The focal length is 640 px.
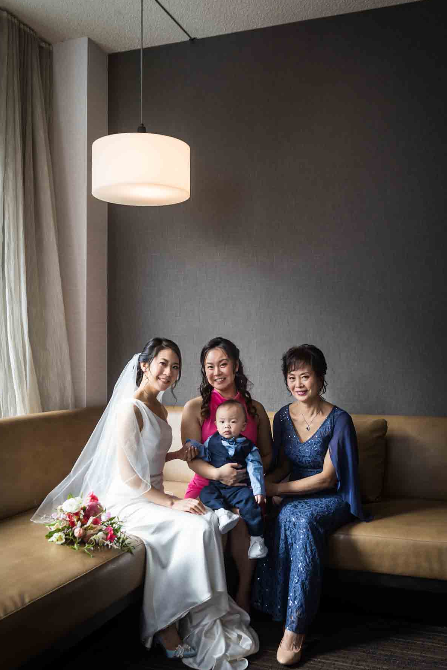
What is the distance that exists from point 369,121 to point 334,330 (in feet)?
3.92

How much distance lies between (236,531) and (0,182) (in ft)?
7.12

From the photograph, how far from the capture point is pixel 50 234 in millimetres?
3717

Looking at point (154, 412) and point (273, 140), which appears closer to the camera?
point (154, 412)

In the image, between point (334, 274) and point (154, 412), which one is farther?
point (334, 274)

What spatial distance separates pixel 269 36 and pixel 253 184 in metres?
0.88

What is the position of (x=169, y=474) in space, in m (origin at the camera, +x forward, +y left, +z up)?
(3.63, 0.31, -0.80)

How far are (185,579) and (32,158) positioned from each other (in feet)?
8.19

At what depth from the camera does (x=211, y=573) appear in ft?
8.39

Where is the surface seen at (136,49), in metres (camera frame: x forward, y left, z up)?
(4.06, 0.56, 1.83)

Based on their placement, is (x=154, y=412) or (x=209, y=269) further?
(x=209, y=269)

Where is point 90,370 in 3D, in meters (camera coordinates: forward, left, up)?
(3.90, 0.82, -0.22)

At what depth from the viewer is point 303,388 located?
3.07 meters

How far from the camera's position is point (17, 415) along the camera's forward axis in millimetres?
3427

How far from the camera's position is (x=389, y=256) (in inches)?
139

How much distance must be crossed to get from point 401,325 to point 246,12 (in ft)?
6.49

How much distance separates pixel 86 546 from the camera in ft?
7.97

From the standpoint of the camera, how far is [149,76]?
13.3 feet

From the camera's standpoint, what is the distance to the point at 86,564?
232cm

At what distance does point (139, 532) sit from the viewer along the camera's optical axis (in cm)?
268

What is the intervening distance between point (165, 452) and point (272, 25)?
2.57 m
